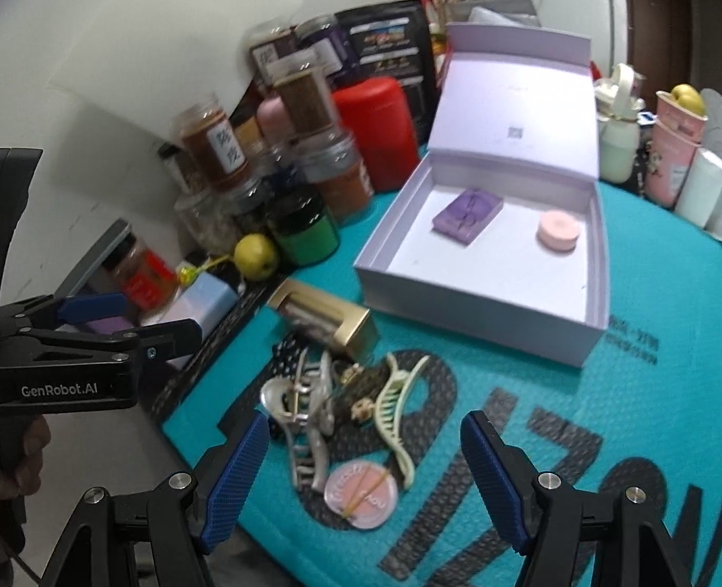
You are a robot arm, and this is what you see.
need distance the spot at pixel (531, 311) to the bubbly teal mat at (635, 388)
In millimeters, please. Just the number. 136
Less than 200mm from the camera: is that where the spot at pixel (337, 64) is? Answer yes or no. no
How far into the scene is the shiny gold box at (335, 320), counting from the camera (millimeters)? Just the number. 275
From the viewpoint of this shot, is the bubbly teal mat at (635, 388) under 500mm away? Answer yes or no. yes
distance from camera to the open lilac cardboard box at (477, 304) (millimeters)? Just the number. 248
what is distance between the shiny gold box at (335, 320) and the open lilac cardboard box at (477, 304)
In millimeters, please. Just the number. 119
What's the camera-distance offset of the spot at pixel (128, 251) beyond the spot at pixel (562, 465) (millimeters)? Just the number. 133
The spot at pixel (554, 452) or the spot at pixel (243, 114), farther from camera? spot at pixel (243, 114)
